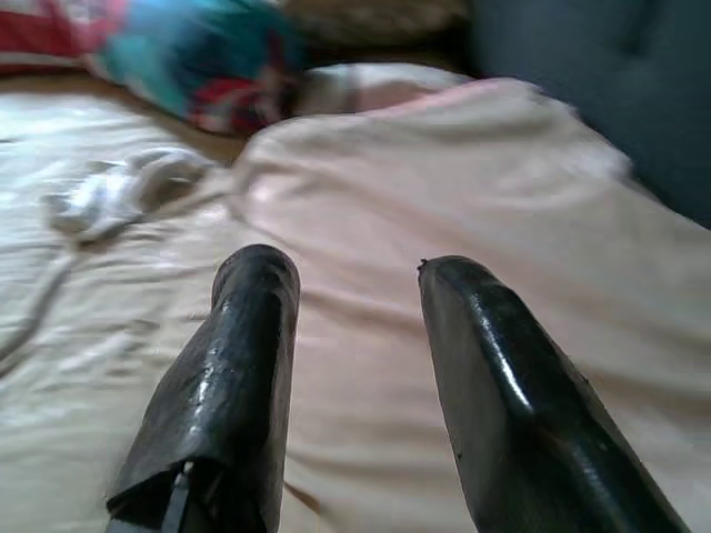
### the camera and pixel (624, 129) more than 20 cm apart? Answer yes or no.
yes

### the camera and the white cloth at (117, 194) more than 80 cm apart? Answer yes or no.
no

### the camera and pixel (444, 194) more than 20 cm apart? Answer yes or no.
yes

